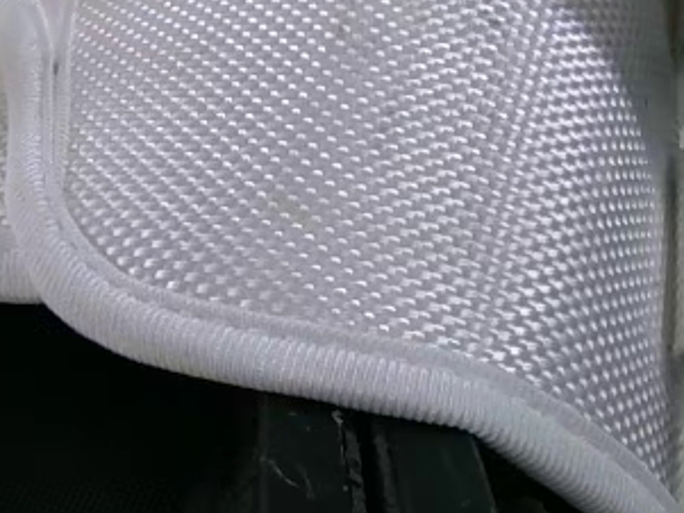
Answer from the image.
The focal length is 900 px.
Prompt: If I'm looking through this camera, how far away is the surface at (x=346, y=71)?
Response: 9.2 centimetres

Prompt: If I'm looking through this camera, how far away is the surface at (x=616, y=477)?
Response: 8.1 centimetres

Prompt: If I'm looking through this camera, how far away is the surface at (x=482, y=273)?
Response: 8.1 centimetres

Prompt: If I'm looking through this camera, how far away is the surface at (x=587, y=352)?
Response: 8.5 centimetres

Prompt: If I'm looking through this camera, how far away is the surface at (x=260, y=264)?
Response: 7.8 centimetres

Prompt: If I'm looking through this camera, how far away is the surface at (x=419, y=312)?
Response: 7.6 centimetres

